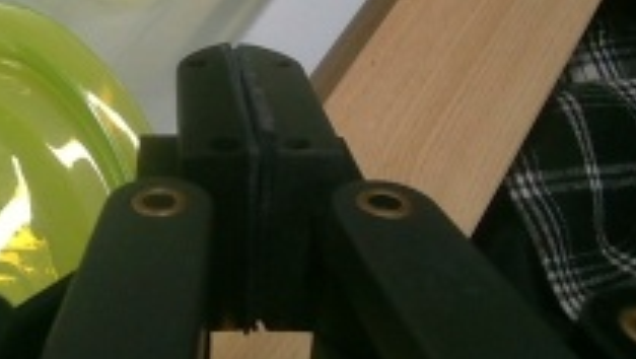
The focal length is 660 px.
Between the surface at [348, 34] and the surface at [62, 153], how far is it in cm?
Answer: 10
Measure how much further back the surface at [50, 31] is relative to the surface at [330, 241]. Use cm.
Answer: 8
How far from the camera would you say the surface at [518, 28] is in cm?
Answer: 23
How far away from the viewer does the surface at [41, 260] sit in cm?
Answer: 14
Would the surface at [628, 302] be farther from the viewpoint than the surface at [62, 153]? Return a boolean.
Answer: false
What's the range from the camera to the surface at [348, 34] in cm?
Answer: 20
